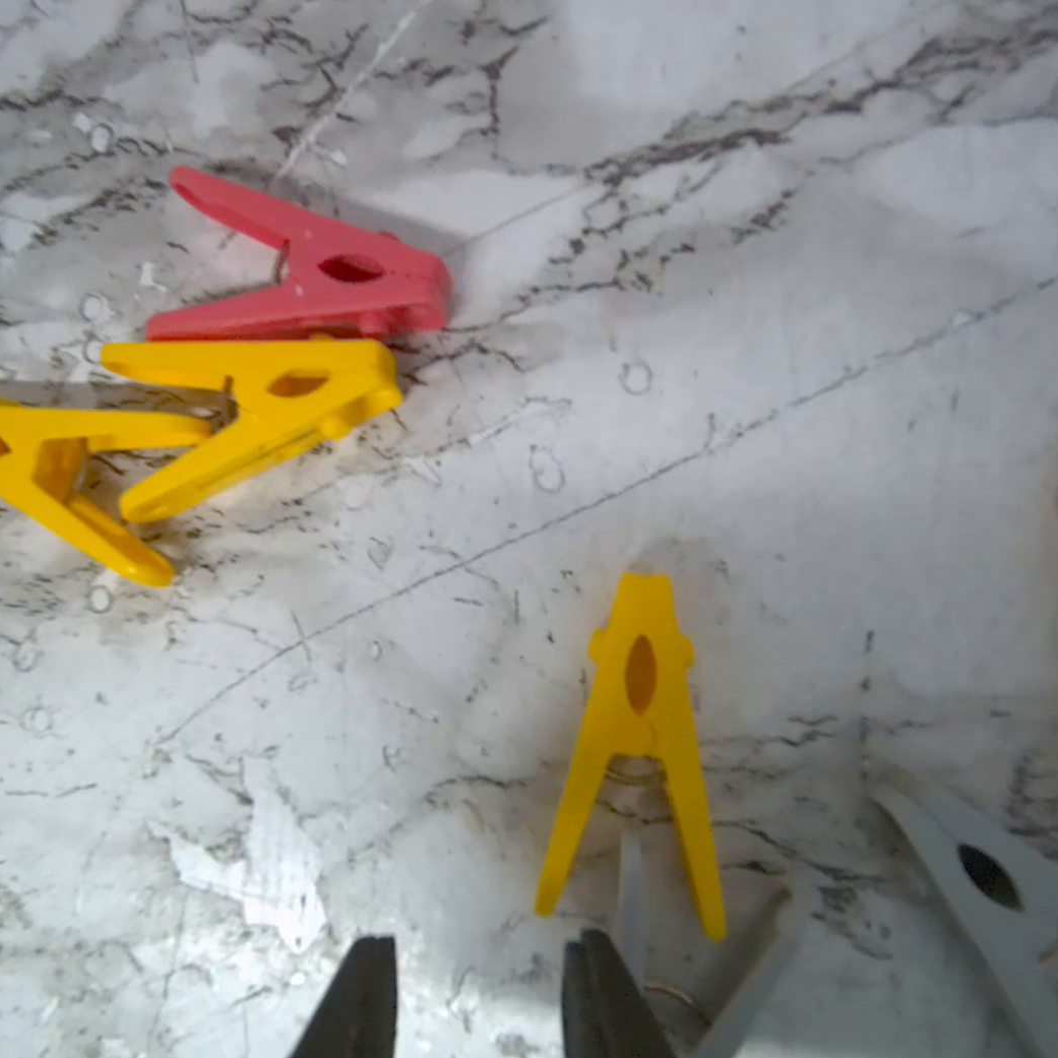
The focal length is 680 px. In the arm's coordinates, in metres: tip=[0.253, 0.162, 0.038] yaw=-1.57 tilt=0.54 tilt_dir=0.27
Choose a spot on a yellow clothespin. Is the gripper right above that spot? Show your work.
Yellow clothespin: pixel (640, 674)
Where the gripper would land: (507, 902)
Offset right in the image ≈ 0.023 m
Offset up in the image ≈ 0.040 m
Image right, in the arm's axes = (cos(yaw), sin(yaw)) = (cos(-1.57), sin(-1.57)) = (0.001, -1.000)
Image up, in the arm's axes = (-sin(yaw), cos(yaw)) = (1.000, 0.001)
Move = offset right × image right + offset up × image up = 0.023 × (0.001, -1.000) + 0.040 × (1.000, 0.001) = (0.040, -0.023) m
Goal = tip + move = (0.253, 0.162) + (0.040, -0.023) = (0.293, 0.139) m
Distance to move = √(0.040² + (-0.023)²) = 0.046 m
Lined up (within 0.02 m)? 0.046 ≥ 0.02, so no
